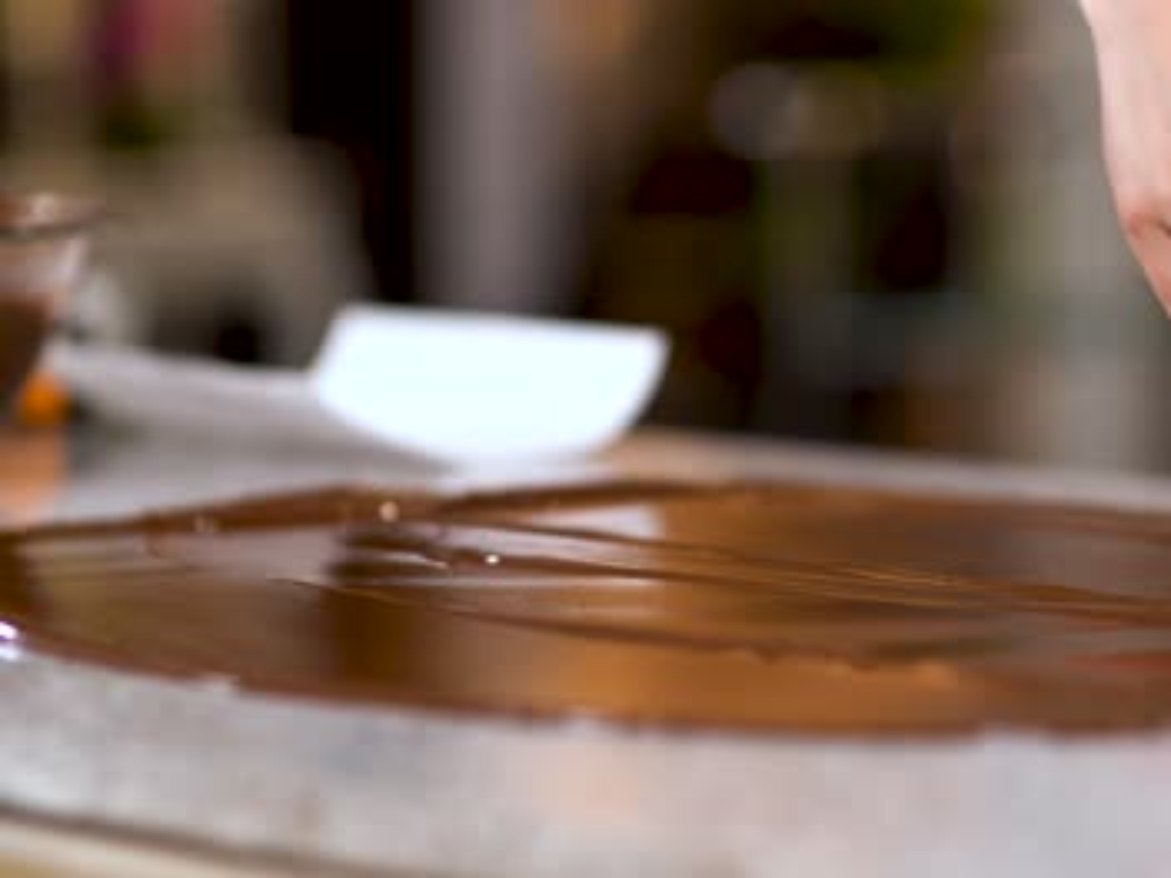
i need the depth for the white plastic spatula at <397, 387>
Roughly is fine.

Roughly 150 cm.

